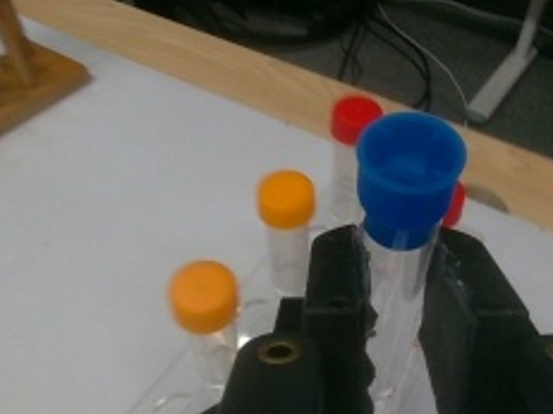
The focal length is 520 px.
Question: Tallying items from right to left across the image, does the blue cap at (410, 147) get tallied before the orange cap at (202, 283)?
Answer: yes

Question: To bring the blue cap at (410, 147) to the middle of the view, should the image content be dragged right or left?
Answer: left

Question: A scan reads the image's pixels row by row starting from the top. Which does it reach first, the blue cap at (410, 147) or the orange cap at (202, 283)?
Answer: the blue cap

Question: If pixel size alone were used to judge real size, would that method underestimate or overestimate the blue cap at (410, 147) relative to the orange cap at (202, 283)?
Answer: overestimate

